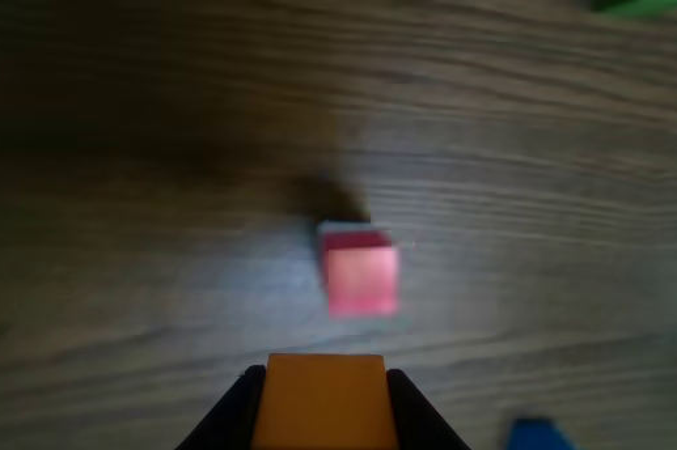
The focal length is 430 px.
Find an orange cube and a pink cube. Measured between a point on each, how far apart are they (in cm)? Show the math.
Orange cube: pixel (317, 406), depth ≈ 7.6 cm
Pink cube: pixel (360, 274), depth ≈ 15.8 cm
Offset across the image ≈ 2.3 cm
Depth offset = 15.8 − 7.6 = 8.2 cm
Total distance = √(offset across the image² + depth offset²) = √(2.3² + 8.2²) = 8.5 cm
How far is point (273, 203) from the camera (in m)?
0.20
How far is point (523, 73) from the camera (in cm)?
19.4
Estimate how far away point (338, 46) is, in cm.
18.4
